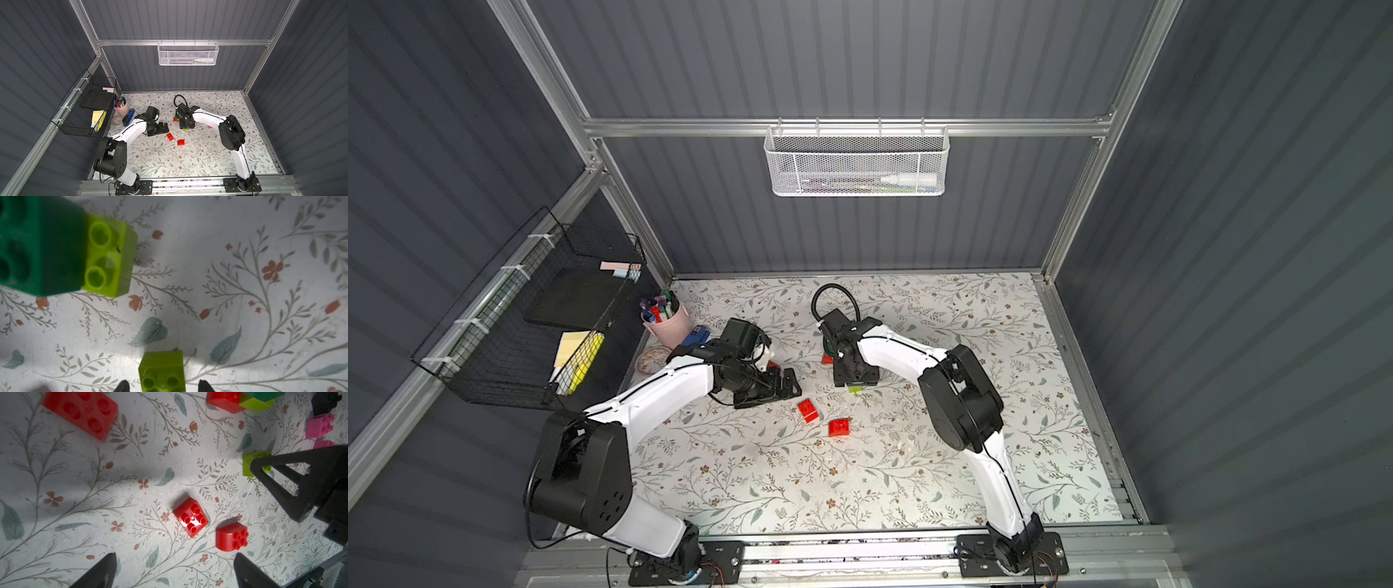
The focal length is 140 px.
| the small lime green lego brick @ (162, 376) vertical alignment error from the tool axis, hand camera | 1.0cm up |
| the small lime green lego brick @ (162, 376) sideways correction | 0.3cm left |
